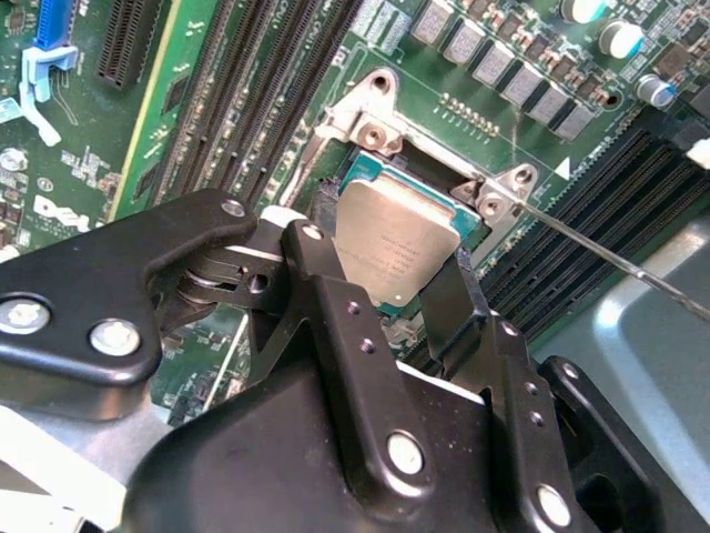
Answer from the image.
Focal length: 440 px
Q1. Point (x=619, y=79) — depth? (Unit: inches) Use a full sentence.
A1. The z-distance from the camera to point (x=619, y=79) is 5.0 in.

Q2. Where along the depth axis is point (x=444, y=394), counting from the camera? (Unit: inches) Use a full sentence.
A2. The range from the camera to point (x=444, y=394) is 3.4 in.

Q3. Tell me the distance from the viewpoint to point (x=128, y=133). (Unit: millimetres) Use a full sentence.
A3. The z-distance from the camera to point (x=128, y=133) is 140 mm.

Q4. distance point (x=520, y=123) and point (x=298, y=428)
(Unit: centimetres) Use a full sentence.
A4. The Euclidean distance from point (x=520, y=123) to point (x=298, y=428) measures 11.4 cm.

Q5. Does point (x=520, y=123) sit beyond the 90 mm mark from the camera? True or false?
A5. True

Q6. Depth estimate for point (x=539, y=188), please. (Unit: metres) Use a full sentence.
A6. Point (x=539, y=188) is at a depth of 0.147 m.

